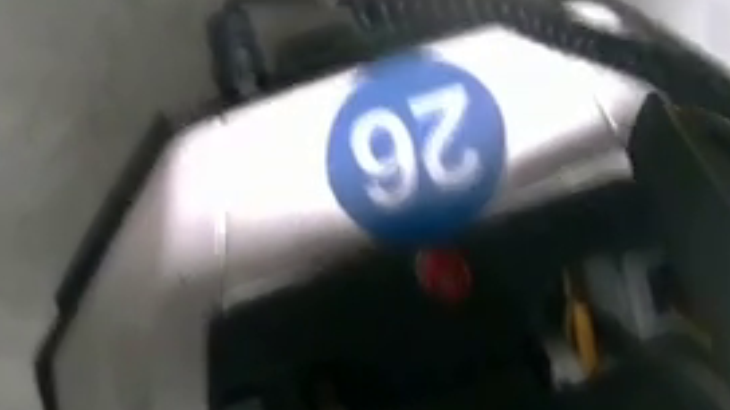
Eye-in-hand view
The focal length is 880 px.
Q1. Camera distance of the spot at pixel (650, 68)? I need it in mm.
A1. Roughly 463 millimeters.

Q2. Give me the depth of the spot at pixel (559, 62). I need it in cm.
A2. I'd estimate 45.5 centimeters.

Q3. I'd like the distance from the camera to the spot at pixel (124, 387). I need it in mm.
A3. 447 millimeters.

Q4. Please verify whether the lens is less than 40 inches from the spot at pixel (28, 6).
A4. yep

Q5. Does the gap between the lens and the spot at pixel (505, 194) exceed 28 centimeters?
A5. yep

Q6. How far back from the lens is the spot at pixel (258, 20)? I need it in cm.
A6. About 45.4 centimeters from the camera.

